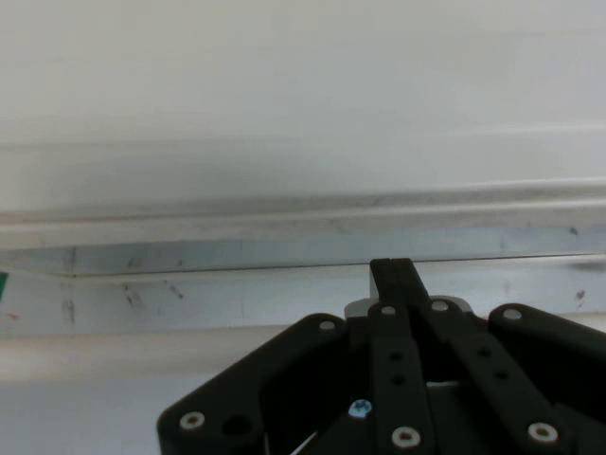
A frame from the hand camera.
real distance pixel (219, 60) to pixel (32, 440): 17.3 inches
depth at pixel (219, 60): 7.4 inches
dist pixel (291, 138) to pixel (160, 144): 1.7 inches
straight-line distance pixel (448, 145) to pixel (482, 75): 1.0 inches
distance camera to pixel (16, 322): 20.3 inches
